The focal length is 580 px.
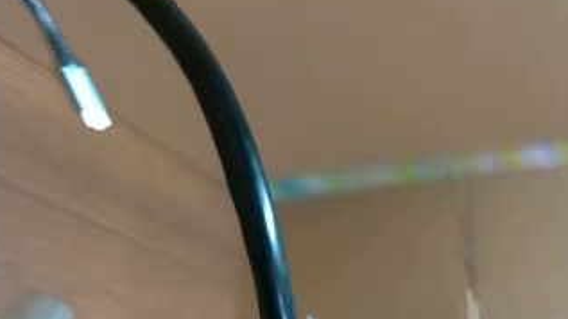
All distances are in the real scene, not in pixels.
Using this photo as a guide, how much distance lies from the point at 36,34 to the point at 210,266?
0.514 metres

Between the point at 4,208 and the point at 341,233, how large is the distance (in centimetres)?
59.1

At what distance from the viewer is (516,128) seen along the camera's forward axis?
87.4 cm

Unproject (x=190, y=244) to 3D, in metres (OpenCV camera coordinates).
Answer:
(-0.160, 0.147, 1.011)

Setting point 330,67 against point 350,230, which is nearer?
point 330,67

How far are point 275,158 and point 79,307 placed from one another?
16.05 inches

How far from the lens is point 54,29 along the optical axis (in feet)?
2.273

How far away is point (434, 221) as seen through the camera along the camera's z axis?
3.298ft

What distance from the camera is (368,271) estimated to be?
3.364 ft

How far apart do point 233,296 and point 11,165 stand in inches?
21.08

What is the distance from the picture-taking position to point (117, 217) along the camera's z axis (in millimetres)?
853

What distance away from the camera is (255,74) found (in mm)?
772

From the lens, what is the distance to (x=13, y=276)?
2.231 ft

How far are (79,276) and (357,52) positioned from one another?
1.518 feet

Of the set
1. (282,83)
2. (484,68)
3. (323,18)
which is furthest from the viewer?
(282,83)

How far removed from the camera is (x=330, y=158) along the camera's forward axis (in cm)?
100.8

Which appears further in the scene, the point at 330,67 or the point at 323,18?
the point at 330,67

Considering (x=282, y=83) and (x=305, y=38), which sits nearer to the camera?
(x=305, y=38)

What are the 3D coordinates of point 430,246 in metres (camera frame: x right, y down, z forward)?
(0.251, 0.149, 0.991)

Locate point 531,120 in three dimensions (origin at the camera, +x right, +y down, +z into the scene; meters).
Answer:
(0.364, -0.057, 0.848)

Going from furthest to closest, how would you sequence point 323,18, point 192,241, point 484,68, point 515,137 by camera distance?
point 192,241 → point 515,137 → point 484,68 → point 323,18

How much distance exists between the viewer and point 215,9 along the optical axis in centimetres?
65.5

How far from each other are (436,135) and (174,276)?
478mm
